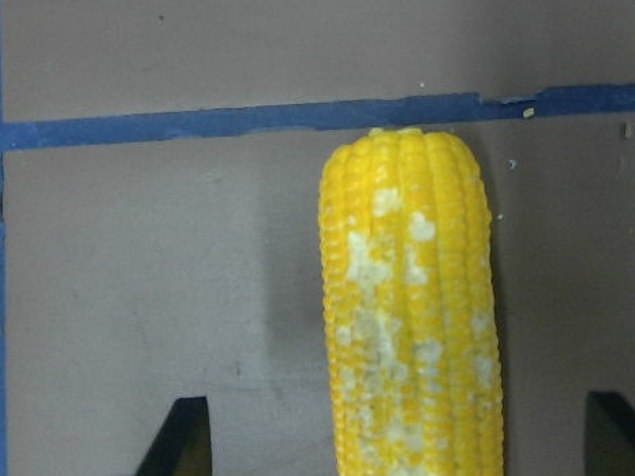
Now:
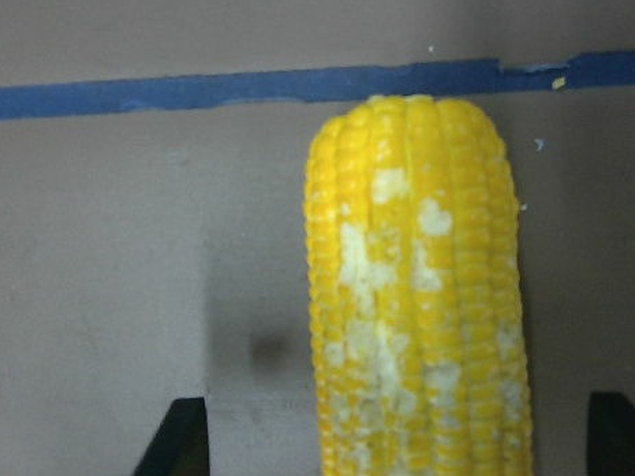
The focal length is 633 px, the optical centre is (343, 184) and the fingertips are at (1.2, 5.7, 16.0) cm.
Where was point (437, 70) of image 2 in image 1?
[427, 102]
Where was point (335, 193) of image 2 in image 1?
[343, 208]
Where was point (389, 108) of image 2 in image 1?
[386, 140]
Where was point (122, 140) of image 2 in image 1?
[165, 163]
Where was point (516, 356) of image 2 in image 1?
[488, 337]
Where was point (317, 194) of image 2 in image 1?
[329, 209]
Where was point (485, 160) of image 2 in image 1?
[462, 181]
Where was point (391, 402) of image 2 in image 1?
[388, 373]
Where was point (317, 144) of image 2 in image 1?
[328, 168]
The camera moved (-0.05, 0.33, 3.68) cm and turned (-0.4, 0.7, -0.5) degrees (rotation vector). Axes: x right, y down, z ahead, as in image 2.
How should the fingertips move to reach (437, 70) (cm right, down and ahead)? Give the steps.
Match in image 1: (427, 102)
Lens distortion: small
With the camera's turn undone = (427, 102) rotated by (0.4, -0.7, 0.5) degrees = (420, 98)
Disparity in y = 98 - 70 = 28 px
Pixels from centre = 98 - 184 = -86 px
Depth = (focal length × move down - pixels from centre × move ahead) / disparity = (633 × 0.33 - (-86) × 3.68) / 28 = (208.89 - (-316.48)) / 28 = 525.37 / 28 = 18.8 cm
Right of the camera = (x - centre x) × depth / focal length = (437 - 343) × 18.8 / 633 = 2.8 cm
Down from the camera = (y - centre y) × depth / focal length = (70 - 184) × 18.8 / 633 = -3.4 cm
From the fingertips = (right, down, depth) - fingertips = (2.8, -3.4, 18.8) - (1.2, 5.7, 16.0) = (1.6, -9.1, 2.8) cm
Between the fingers? no
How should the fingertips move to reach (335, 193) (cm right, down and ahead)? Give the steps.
Match in image 1: (343, 208)
Lens distortion: small, but there's too little parallax to triangulate reliably
Estimated depth ≈ 14.1 cm
Right of the camera = (x - centre x) × depth / focal length = (335 - 343) × 14.1 / 633 = -0.2 cm
Down from the camera = (y - centre y) × depth / focal length = (193 - 184) × 14.1 / 633 = 0.2 cm
From the fingertips = (right, down, depth) - fingertips = (-0.2, 0.2, 14.1) - (1.2, 5.7, 16.0) = (-1.4, -5.5, -1.9) cm
Between the fingers? no
